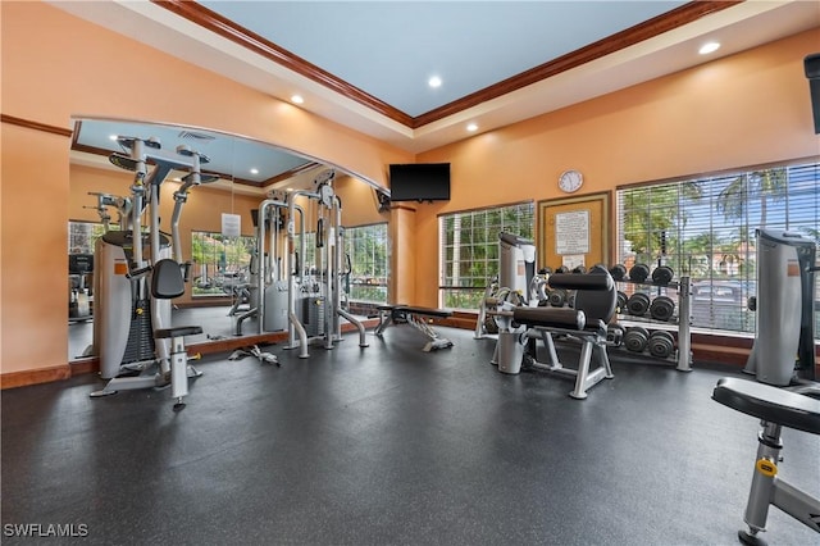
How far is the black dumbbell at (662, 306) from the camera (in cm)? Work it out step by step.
Edge pixels: (649, 308), (675, 308)
Actual size ~ 28.9 cm
Apparent size = 675 - 649 = 26 px
Focal length ~ 330 px
Distance from the camera = focal length * actual size / apparent size = 330 * 28.9 / 26 = 366.8 cm
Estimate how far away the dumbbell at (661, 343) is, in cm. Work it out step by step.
Edge pixels: (661, 330), (661, 358)
Actual size ~ 31.3 cm
Apparent size = 358 - 330 = 28 px
Distance from the camera = focal length * actual size / apparent size = 330 * 31.3 / 28 = 368.9 cm
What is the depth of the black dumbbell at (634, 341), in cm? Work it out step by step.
Edge pixels: (622, 339), (648, 339)
Actual size ~ 30.3 cm
Apparent size = 648 - 622 = 26 px
Distance from the camera = focal length * actual size / apparent size = 330 * 30.3 / 26 = 384.6 cm
